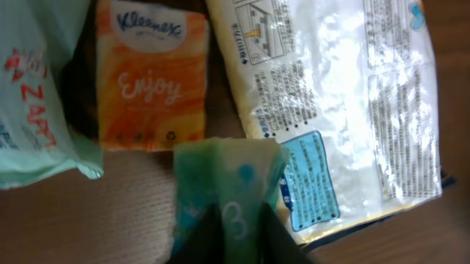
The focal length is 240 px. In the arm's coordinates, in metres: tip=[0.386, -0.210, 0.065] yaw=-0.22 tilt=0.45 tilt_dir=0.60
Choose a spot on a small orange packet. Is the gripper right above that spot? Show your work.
Small orange packet: pixel (152, 36)
Where the gripper would land: (234, 216)
Gap right in the image: about -0.029 m
Gap up in the image: about 0.075 m
Image right, in the arm's axes = (cos(yaw), sin(yaw)) = (cos(-0.22), sin(-0.22)) = (0.976, -0.218)
Image up, in the arm's axes = (-sin(yaw), cos(yaw)) = (0.218, 0.976)
Move = gap right * image right + gap up * image up = -0.029 * (0.976, -0.218) + 0.075 * (0.218, 0.976) = (-0.012, 0.080) m
Goal = tip + move = (0.386, -0.210) + (-0.012, 0.080) = (0.374, -0.130) m
Distance to move = sqrt((-0.012)^2 + 0.080^2) = 0.081 m
Lined up (within 0.02 m)? 0.081 >= 0.02, so no
